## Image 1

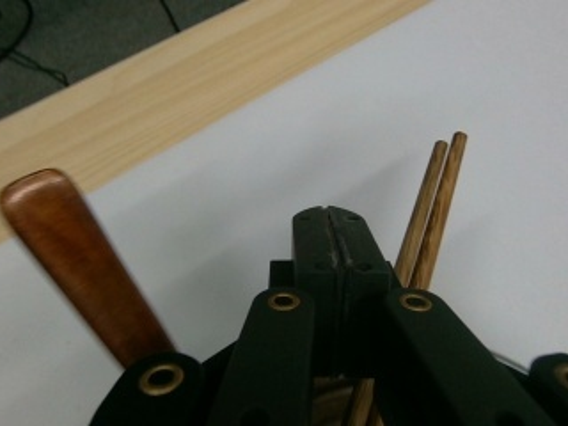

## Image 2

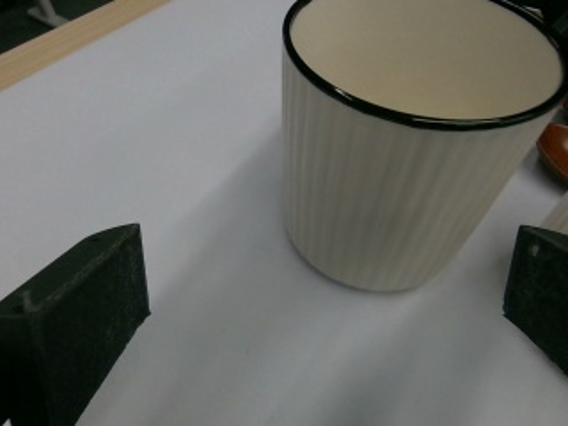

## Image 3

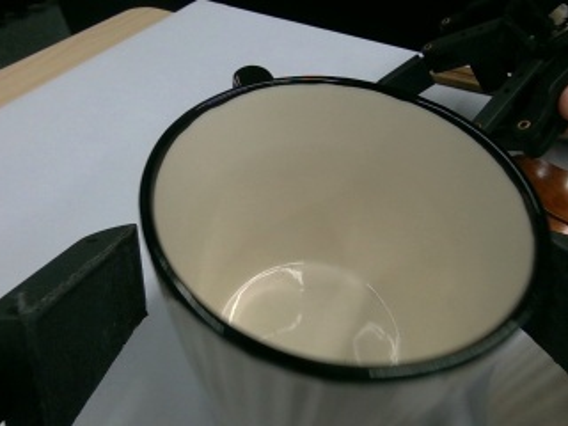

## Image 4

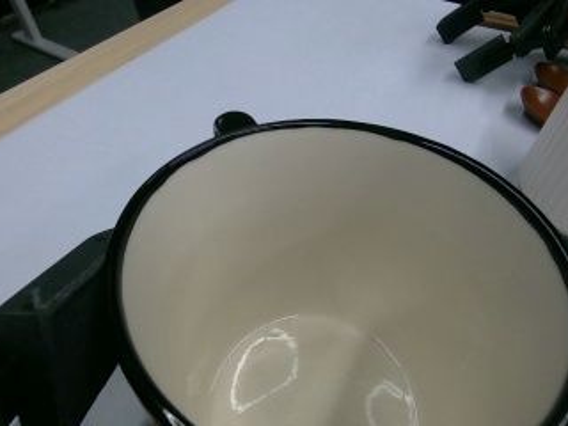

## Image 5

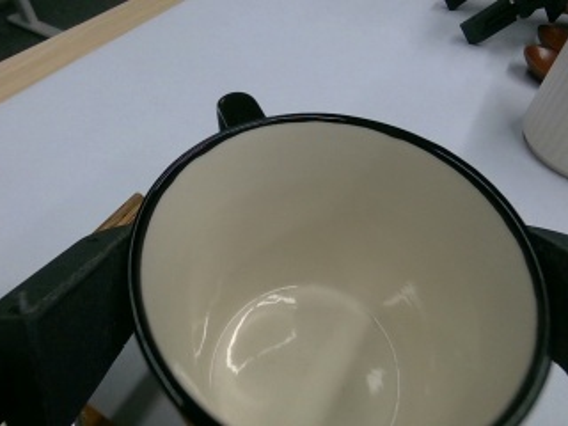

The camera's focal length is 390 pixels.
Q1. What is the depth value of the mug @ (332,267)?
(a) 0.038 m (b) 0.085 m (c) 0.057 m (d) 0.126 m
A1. d

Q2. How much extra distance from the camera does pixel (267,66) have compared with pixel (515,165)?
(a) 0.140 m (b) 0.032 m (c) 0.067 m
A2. c

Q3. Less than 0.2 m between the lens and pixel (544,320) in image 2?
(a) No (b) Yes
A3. b

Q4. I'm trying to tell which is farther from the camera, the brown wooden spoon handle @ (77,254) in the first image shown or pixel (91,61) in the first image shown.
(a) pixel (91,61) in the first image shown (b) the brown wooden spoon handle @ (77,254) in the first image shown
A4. a

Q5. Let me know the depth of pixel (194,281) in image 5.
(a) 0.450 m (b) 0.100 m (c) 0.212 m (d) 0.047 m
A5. b

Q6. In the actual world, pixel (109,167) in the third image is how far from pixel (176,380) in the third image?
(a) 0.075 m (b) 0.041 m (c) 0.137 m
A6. c

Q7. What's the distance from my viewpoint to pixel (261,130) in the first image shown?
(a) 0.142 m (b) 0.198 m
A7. b

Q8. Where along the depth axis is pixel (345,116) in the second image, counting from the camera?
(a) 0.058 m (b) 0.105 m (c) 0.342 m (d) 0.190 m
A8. b

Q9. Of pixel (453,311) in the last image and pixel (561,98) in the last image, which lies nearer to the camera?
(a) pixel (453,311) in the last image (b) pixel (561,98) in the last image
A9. a

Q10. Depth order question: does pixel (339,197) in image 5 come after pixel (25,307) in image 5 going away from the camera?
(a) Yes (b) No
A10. a

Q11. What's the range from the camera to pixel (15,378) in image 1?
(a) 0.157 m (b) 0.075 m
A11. a

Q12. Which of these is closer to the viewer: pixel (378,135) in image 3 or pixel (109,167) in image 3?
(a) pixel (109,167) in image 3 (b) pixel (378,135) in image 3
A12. b

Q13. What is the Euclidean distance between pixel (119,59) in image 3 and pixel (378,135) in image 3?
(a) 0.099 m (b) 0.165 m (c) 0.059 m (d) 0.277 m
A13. d

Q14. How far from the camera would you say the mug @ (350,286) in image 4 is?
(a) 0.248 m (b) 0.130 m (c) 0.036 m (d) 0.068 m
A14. b

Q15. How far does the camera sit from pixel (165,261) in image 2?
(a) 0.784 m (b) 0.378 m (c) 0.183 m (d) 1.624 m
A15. c

